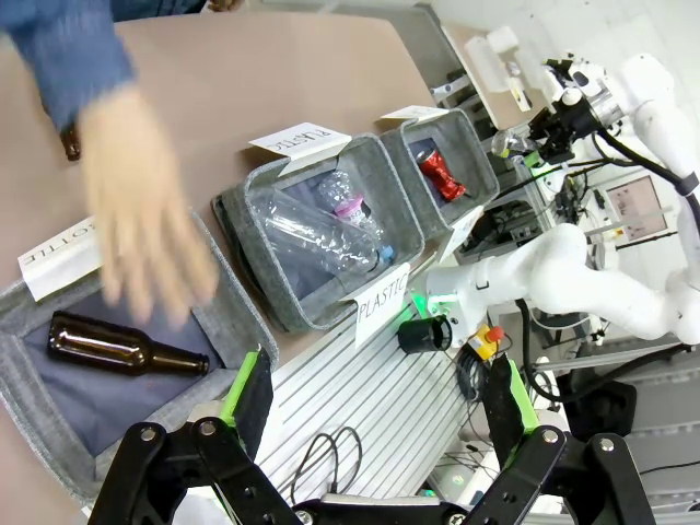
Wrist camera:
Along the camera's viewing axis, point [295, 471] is fifty centimetres out.
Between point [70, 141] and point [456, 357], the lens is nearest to point [70, 141].
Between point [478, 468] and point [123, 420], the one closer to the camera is point [123, 420].
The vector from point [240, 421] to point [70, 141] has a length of forty-two centimetres.
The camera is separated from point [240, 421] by eleven centimetres.
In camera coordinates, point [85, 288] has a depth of thirty-five centimetres.
